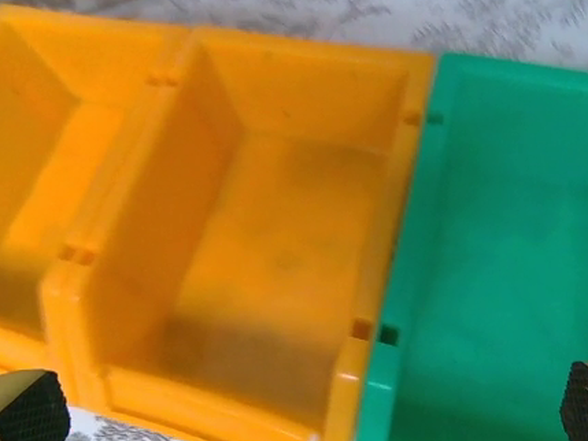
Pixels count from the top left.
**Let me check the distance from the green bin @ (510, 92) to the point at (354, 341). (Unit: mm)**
127mm

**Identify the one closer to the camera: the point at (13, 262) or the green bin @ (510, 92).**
the green bin @ (510, 92)

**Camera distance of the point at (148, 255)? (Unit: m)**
0.251m

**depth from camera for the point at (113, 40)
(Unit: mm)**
276mm

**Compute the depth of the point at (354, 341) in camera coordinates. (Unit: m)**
0.185m

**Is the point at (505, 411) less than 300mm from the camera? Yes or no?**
yes

